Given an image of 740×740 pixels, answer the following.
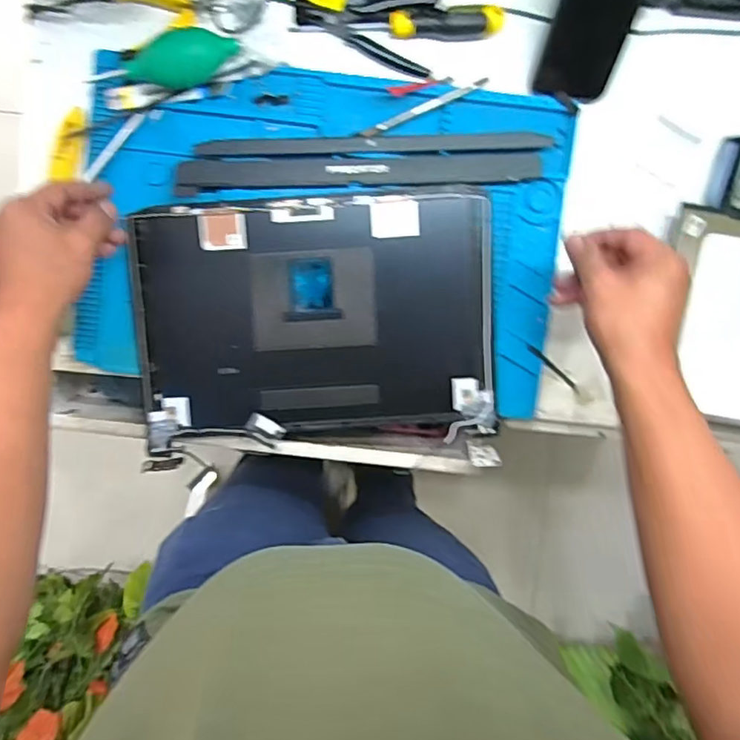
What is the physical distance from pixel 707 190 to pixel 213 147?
1.634 ft

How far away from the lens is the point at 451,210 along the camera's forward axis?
1.871 feet

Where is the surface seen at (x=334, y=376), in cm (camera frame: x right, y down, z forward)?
(-3.8, 0.5, 60.0)

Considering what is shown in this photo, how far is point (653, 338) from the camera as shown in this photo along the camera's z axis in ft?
1.490

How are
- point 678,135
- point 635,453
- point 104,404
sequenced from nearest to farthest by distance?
point 635,453, point 678,135, point 104,404

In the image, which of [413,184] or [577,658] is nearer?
[413,184]

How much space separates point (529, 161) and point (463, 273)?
0.425 feet

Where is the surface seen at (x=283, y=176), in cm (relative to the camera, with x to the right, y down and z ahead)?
(-8.6, -19.3, 55.5)

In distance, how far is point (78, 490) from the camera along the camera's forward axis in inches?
53.39

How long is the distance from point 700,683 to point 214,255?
0.495 meters

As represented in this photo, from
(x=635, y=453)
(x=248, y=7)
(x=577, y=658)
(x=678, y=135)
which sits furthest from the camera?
(x=577, y=658)

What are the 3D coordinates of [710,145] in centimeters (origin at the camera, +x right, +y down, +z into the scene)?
(34.2, -22.9, 60.1)

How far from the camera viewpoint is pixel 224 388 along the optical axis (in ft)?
1.934

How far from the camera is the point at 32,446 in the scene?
0.391 meters

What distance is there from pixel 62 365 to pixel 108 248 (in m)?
0.142

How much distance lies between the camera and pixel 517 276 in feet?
1.944

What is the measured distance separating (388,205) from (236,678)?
43.1 centimetres

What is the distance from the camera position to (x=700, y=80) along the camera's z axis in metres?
0.587

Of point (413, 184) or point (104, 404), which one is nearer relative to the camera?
point (413, 184)

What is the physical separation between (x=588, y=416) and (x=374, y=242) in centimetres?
28.6

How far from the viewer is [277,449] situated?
0.611 m

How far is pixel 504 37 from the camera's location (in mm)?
541
